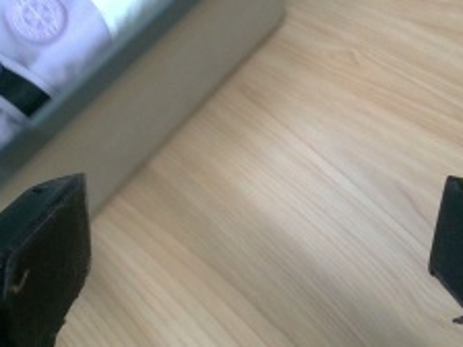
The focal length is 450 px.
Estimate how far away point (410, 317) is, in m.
0.206
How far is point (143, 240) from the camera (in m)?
0.256
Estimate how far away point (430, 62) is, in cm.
27.2
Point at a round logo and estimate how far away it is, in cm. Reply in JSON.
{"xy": [36, 13], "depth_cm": 26.0}
